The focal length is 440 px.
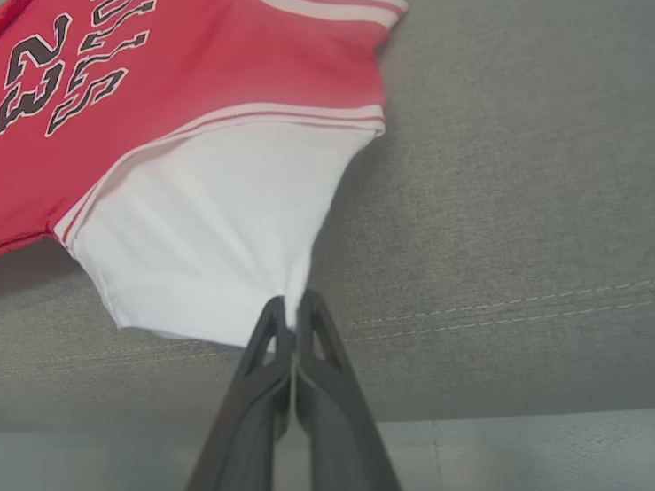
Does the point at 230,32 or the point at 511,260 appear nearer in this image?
the point at 511,260

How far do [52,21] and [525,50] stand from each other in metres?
0.34

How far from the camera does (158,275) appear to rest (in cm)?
16.0

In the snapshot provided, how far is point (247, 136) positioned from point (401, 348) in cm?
11.2

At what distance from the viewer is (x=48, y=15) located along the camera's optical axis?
1.115 ft

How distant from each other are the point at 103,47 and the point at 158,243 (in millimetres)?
202

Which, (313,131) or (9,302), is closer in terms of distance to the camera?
(313,131)

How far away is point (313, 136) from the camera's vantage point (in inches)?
6.89

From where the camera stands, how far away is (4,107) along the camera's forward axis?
0.32 metres

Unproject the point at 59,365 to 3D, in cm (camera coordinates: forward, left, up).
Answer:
(26.0, 17.1, -7.7)

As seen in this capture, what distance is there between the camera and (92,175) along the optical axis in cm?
22.6

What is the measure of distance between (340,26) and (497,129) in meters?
0.09

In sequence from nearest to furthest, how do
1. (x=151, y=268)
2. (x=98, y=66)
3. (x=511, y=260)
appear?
(x=151, y=268)
(x=511, y=260)
(x=98, y=66)

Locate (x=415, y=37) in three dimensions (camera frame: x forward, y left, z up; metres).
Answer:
(0.215, -0.041, 0.098)

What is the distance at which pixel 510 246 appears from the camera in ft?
0.61

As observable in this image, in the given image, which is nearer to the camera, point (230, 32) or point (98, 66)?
point (230, 32)

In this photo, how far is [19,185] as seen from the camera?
0.26 m

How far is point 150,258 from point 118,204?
0.108 feet

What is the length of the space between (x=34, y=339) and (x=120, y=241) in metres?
0.16

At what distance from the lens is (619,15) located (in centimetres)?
18.9

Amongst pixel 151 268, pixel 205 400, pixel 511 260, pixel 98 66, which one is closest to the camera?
pixel 151 268

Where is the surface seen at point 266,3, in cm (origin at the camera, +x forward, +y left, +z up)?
(23.8, 3.3, 13.0)

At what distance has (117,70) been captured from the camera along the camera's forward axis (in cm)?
26.6
